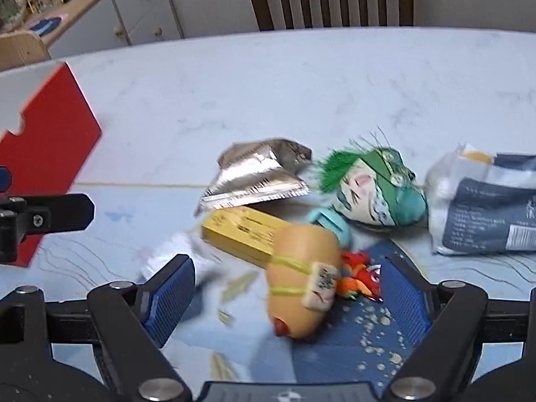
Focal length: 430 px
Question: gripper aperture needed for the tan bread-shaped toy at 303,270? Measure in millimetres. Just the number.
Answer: 44

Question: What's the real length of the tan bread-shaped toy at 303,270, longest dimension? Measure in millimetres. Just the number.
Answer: 75

